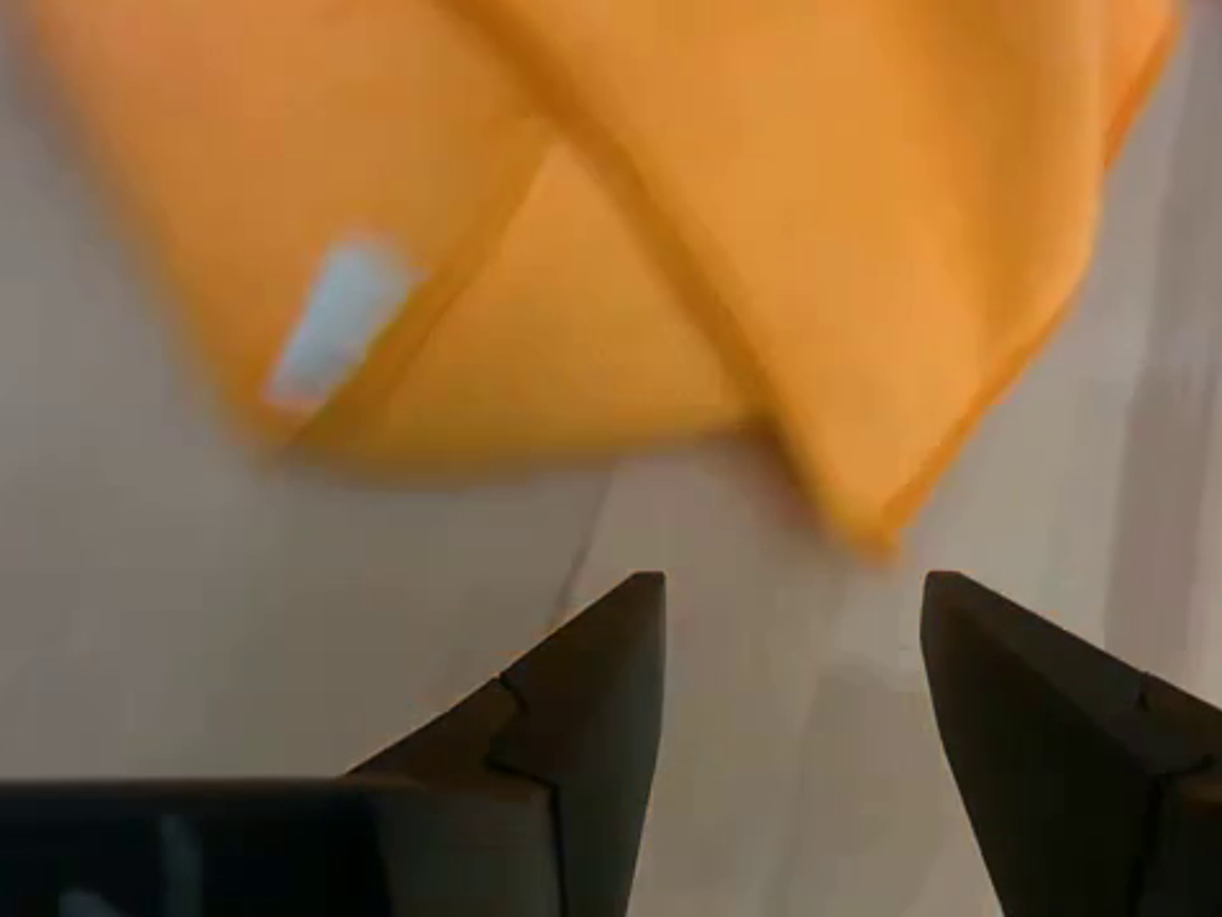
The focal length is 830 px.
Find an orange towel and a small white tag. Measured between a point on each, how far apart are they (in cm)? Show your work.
Orange towel: at (675, 213), depth ≈ 12.8 cm
Small white tag: at (367, 277), depth ≈ 10.9 cm
Gap in the image plane ≈ 4.2 cm
Depth gap = 12.8 - 10.9 = 1.9 cm
Total distance = √(gap in the image plane² + depth gap²) = √(4.2² + 1.9²) = 4.6 cm
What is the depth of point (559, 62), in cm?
12.1
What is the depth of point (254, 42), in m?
0.107
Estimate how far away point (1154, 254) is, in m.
0.197
